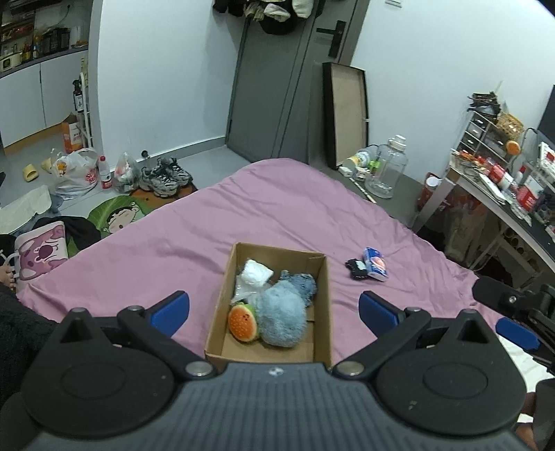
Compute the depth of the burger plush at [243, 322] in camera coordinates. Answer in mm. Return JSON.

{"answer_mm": 350}

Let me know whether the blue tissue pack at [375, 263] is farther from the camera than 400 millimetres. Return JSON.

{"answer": true}

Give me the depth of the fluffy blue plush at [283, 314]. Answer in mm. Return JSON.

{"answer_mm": 336}

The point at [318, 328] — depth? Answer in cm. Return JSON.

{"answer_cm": 36.4}

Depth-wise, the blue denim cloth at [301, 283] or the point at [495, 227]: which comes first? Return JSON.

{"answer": "blue denim cloth at [301, 283]"}

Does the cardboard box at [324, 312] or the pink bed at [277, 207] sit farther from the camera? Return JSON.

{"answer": "pink bed"}

